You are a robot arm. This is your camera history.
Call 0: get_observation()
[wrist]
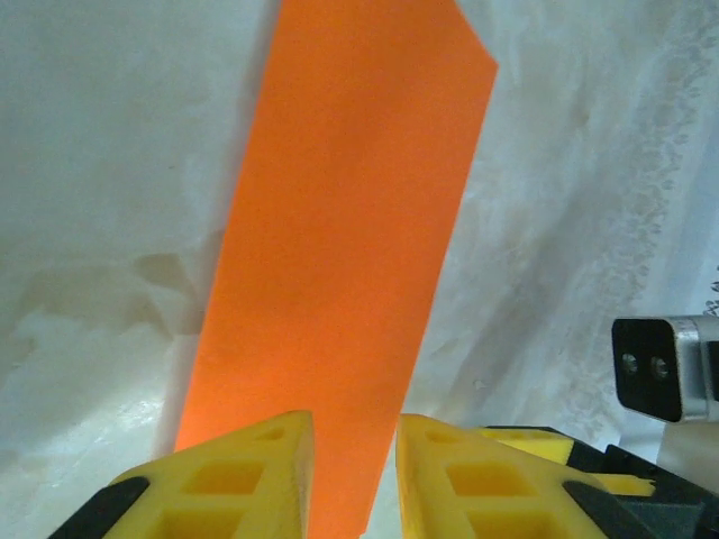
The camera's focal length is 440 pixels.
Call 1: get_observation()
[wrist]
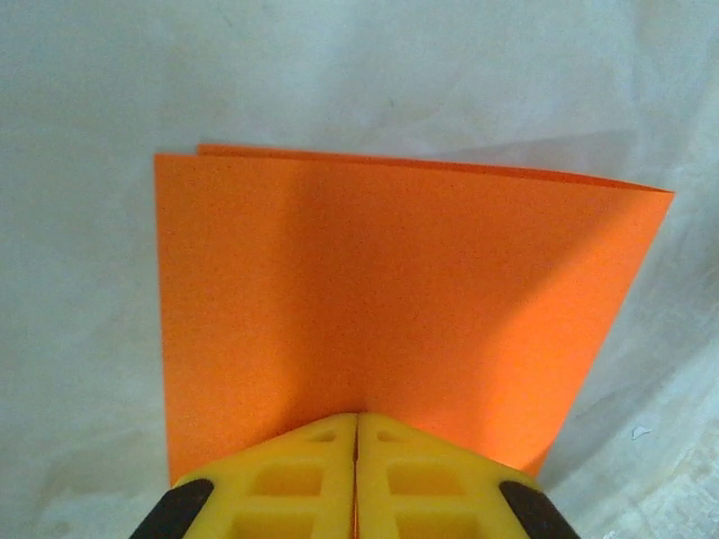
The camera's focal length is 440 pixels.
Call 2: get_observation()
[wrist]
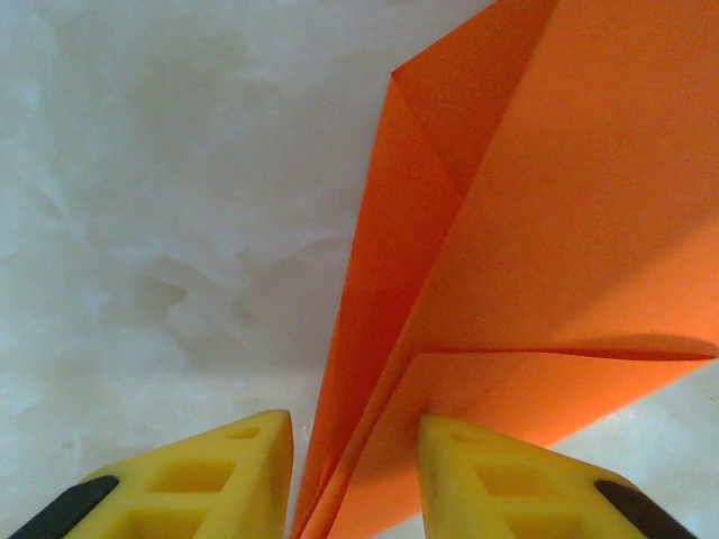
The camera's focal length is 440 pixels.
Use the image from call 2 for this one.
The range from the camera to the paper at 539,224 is 8 centimetres.
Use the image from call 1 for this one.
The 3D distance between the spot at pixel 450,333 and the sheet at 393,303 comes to 2 centimetres.
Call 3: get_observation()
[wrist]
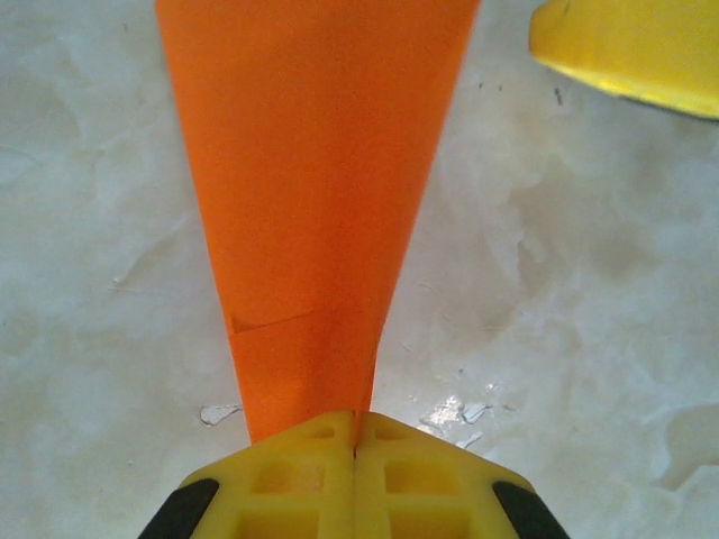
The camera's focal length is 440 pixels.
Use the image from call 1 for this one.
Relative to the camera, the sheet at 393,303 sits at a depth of 8 centimetres.
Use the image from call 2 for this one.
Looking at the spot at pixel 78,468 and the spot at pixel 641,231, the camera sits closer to the spot at pixel 641,231.
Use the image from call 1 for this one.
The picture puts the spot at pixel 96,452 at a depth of 7 centimetres.
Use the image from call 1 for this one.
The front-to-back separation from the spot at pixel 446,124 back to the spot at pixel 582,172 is 2 centimetres.
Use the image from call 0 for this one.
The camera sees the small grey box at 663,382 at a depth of 18 centimetres.
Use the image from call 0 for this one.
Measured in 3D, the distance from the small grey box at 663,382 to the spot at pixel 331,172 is 16 centimetres.
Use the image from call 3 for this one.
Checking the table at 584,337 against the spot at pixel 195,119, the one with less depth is the spot at pixel 195,119.
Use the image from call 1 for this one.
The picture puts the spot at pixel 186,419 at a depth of 7 centimetres.
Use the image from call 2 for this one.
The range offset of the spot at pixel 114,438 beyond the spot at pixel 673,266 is 3 centimetres.
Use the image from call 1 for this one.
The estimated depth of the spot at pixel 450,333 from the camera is 9 centimetres.
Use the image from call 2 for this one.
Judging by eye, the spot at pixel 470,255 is 8 centimetres from the camera.
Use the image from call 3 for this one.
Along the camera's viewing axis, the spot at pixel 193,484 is 6 centimetres out.
